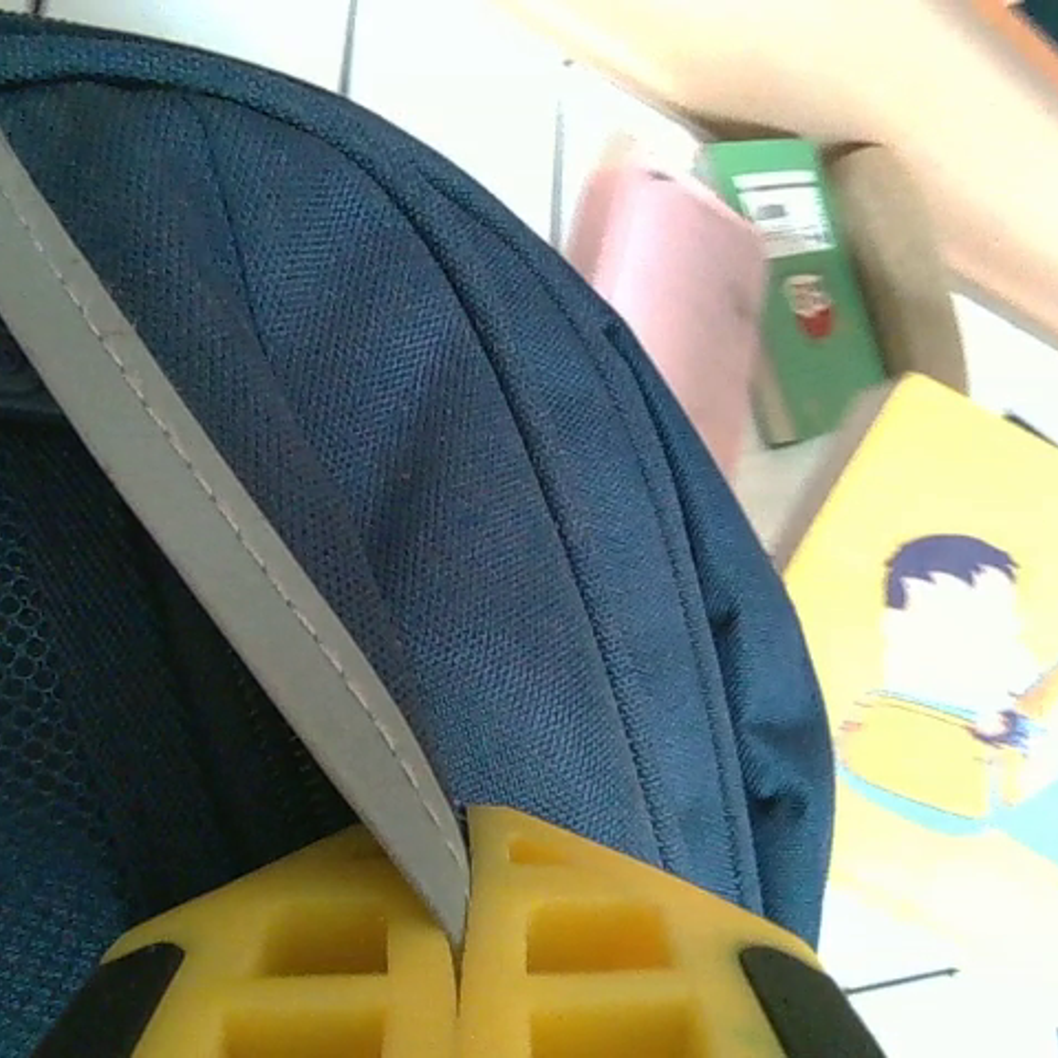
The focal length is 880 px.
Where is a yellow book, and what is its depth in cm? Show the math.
Position in the image: (968, 567)
Opposite edges: (963, 397), (963, 951)
Span in the image = 951 - 397 = 554 px
Actual span ≈ 16.2 cm
Distance = focal length × actual span / span in the image = 880 × 16.2 / 554 = 25.7 cm
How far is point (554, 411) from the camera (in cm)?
12.3
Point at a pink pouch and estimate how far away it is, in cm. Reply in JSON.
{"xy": [675, 258], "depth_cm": 35.6}
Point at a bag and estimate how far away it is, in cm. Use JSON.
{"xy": [9, 748], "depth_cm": 8.8}
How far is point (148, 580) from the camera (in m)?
0.093
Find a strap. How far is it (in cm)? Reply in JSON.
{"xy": [102, 375], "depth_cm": 7.5}
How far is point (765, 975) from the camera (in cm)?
6.0
